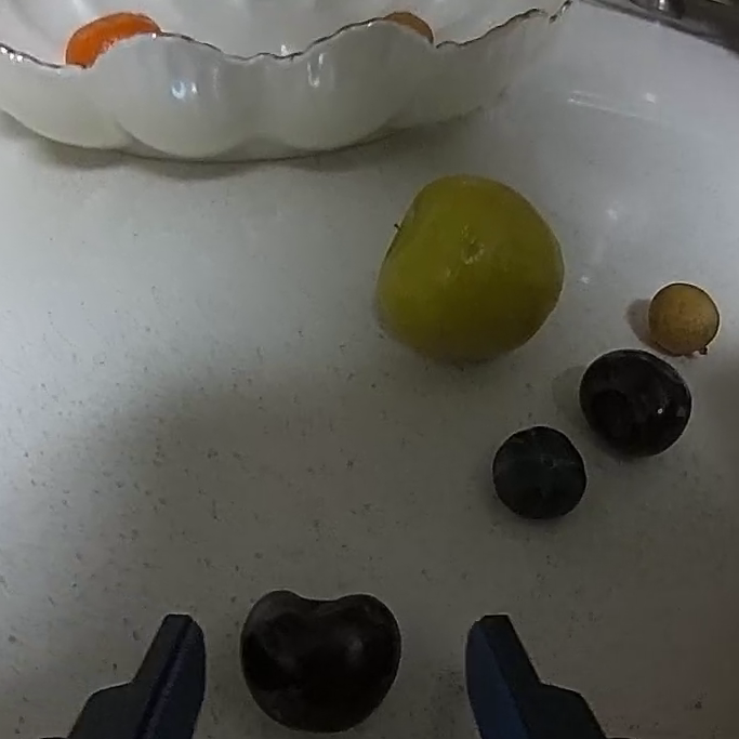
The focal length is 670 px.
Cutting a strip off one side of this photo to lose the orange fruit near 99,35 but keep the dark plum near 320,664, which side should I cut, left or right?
left

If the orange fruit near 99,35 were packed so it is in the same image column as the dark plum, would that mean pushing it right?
yes

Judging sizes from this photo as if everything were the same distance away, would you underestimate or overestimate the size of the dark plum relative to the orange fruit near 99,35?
overestimate

